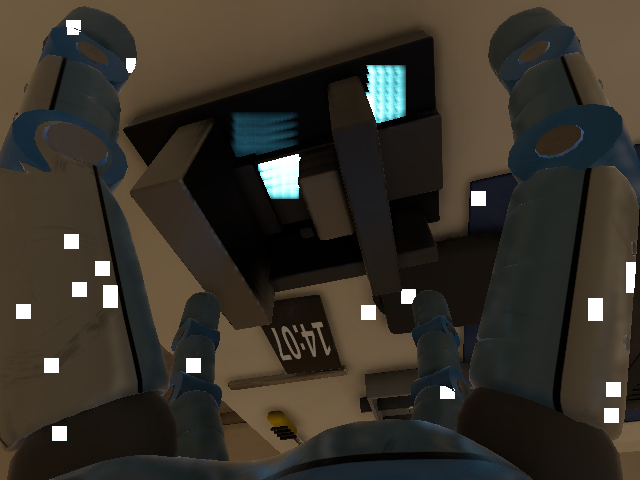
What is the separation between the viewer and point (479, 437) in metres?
0.043

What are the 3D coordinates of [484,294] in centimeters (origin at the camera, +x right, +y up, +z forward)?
(16.6, -5.5, 33.1)

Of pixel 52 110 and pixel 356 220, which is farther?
pixel 356 220

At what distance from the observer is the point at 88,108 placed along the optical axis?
6.6 centimetres

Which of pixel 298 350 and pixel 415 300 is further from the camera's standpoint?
pixel 298 350

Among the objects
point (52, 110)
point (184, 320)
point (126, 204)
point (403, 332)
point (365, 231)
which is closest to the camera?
point (52, 110)

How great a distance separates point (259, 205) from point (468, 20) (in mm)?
173

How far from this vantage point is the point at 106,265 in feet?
0.165

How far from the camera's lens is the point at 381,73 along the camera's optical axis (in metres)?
0.194

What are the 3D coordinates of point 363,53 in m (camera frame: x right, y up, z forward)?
(0.026, 0.110, 0.193)

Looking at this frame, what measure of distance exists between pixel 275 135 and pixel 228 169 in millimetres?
39

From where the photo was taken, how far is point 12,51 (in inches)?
7.96

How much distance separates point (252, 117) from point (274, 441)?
26.42 inches

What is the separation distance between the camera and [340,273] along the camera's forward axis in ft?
0.768

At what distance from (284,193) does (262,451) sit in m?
2.396

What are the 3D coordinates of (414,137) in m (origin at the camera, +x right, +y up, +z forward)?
(0.060, 0.065, 0.208)

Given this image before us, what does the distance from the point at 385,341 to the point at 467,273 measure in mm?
163

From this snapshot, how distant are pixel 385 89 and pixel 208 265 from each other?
0.149 meters

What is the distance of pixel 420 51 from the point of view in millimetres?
186

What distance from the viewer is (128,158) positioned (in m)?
0.251

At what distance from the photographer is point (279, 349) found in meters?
0.420

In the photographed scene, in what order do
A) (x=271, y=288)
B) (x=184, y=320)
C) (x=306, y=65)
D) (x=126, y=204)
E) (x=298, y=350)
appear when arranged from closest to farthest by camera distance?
1. (x=184, y=320)
2. (x=306, y=65)
3. (x=271, y=288)
4. (x=126, y=204)
5. (x=298, y=350)

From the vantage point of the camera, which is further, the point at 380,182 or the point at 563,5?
the point at 563,5
